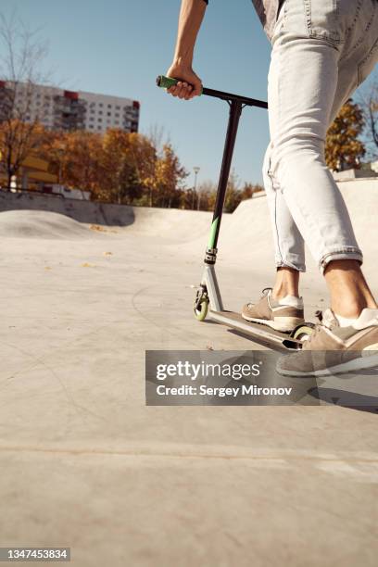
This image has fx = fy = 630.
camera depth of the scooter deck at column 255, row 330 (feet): 7.3
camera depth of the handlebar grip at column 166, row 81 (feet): 7.3
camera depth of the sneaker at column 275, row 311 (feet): 7.3
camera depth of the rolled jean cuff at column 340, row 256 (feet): 5.7
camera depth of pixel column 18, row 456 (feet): 4.5
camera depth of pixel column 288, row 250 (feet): 7.5
